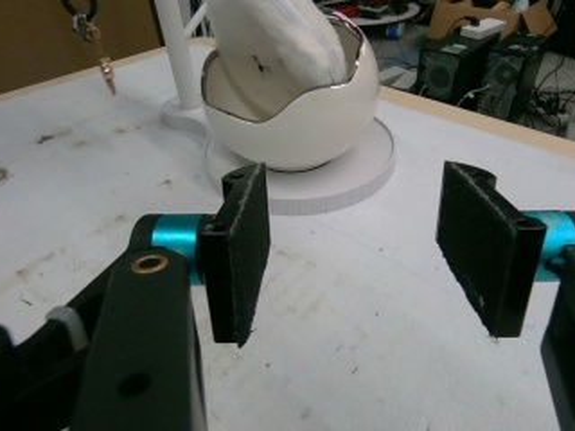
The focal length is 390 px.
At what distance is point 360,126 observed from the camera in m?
0.283

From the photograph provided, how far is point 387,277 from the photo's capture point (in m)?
0.238

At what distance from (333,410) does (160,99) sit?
0.409 m

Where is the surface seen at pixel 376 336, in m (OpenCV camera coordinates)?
(0.048, 0.065, 0.207)

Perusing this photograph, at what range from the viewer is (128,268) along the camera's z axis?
0.075 meters

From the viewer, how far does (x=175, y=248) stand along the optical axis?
0.086 metres

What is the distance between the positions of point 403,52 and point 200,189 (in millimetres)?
2633

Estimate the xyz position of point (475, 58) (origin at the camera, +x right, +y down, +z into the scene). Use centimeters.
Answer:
(73.9, -62.1, 147.1)

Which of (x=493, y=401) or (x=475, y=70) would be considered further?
(x=475, y=70)

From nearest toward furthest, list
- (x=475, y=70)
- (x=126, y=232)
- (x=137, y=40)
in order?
(x=126, y=232), (x=475, y=70), (x=137, y=40)

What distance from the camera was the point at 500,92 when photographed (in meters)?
1.528

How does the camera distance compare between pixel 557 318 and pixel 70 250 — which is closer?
pixel 557 318

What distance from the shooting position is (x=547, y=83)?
197.1 centimetres

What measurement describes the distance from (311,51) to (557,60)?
110.81 inches

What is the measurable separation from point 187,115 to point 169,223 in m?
0.338

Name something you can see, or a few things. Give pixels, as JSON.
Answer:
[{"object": "white egg-shaped bowl", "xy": [290, 99]}]

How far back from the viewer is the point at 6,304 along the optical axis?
0.819 ft

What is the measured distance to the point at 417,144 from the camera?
35.7 centimetres
